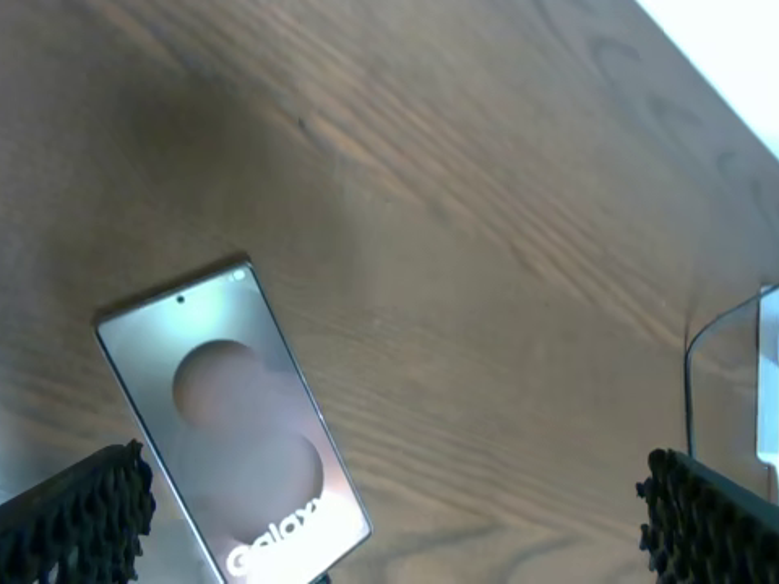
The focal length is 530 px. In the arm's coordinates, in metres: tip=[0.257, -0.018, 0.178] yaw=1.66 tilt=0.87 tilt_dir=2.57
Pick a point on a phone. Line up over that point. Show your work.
Phone: pixel (236, 424)
Going straight down, the gripper lands at: (169, 425)
Error right in the picture ~ 0.030 m
Error up in the picture ~ 0.000 m
Picture right, in the arm's axes = (cos(yaw), sin(yaw)) = (cos(1.66), sin(1.66)) = (-0.089, 0.996)
Picture up, in the arm's axes = (-sin(yaw), cos(yaw)) = (-0.996, -0.089)
Move = error right * picture right + error up * picture up = 0.030 * (-0.089, 0.996) + 0.000 * (-0.996, -0.089) = (-0.003, 0.030) m
Goal = tip + move = (0.257, -0.018) + (-0.003, 0.030) = (0.254, 0.012) m
Distance to move = sqrt((-0.003)**2 + 0.030**2) = 0.030 m
Lined up before the move (within 0.02 m)? 0.030 >= 0.02, so no
